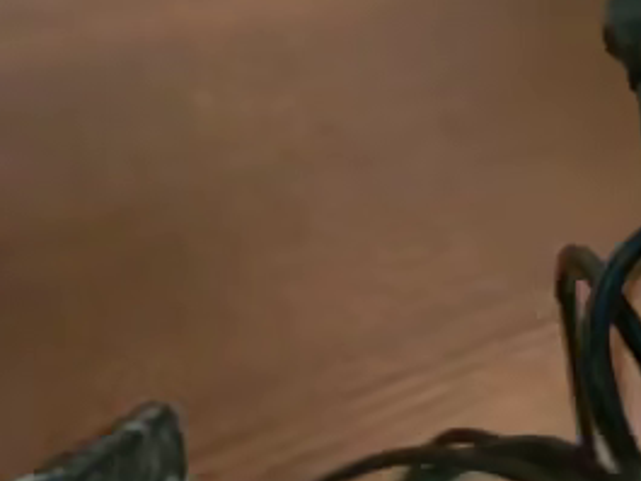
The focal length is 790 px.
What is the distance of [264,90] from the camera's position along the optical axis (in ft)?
1.677

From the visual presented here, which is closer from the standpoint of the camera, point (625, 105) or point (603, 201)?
point (603, 201)

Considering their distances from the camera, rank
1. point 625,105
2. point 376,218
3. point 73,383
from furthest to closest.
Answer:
point 625,105
point 376,218
point 73,383

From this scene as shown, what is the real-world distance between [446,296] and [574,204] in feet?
0.377

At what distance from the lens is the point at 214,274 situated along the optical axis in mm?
449

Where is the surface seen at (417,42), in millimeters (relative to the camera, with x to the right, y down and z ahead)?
(68, -140, 547)

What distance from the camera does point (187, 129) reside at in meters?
0.491

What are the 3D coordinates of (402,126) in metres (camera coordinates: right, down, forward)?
(0.054, -0.074, 0.511)

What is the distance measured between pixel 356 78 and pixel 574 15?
0.195m

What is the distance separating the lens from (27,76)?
49.5 centimetres

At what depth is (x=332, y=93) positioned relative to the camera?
0.517m

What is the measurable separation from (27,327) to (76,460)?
1.180 ft

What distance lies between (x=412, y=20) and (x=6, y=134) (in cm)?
26.6

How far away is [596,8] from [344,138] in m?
0.252

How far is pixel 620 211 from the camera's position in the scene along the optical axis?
499 millimetres

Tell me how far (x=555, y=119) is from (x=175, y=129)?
25.0cm

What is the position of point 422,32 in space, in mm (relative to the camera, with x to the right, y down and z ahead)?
(72, -149, 553)

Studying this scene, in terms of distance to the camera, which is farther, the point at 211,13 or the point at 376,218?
the point at 211,13

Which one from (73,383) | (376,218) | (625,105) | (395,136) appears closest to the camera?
(73,383)

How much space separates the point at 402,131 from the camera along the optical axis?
50.8 cm

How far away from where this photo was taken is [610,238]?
488mm

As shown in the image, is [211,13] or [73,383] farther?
[211,13]

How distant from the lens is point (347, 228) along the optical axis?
1.546 feet
